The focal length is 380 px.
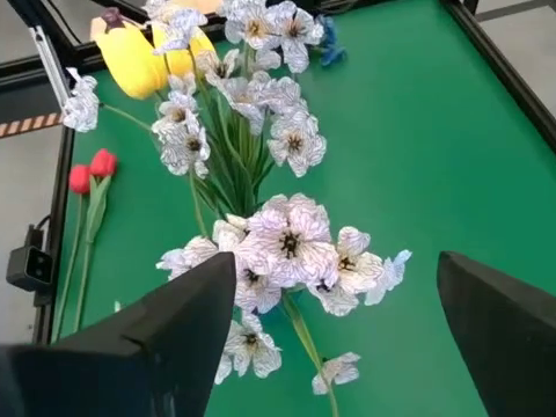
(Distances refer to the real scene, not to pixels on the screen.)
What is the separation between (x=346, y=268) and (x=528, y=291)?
9.5 cm

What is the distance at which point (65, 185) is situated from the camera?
625 millimetres

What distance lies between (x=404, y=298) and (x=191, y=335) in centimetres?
42.8

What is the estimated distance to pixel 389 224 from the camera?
1.662 ft

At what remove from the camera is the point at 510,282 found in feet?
0.27

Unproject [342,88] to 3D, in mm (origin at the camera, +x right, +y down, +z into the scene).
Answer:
(113, -208, 645)

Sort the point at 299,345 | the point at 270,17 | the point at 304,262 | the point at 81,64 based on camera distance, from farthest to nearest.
the point at 81,64
the point at 299,345
the point at 270,17
the point at 304,262

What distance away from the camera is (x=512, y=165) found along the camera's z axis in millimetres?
522

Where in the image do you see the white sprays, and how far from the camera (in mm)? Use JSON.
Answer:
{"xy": [280, 248], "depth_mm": 157}

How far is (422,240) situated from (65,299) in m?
0.49

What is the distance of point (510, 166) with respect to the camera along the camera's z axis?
1.711 feet

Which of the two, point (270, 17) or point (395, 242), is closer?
point (270, 17)

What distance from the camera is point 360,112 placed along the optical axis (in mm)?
611

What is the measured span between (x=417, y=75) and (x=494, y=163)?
209 millimetres

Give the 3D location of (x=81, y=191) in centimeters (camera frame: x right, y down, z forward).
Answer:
(-30.0, -2.6, 59.5)

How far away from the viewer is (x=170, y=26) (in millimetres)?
216

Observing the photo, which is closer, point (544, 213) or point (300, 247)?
point (300, 247)

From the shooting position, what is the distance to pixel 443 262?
0.10 meters
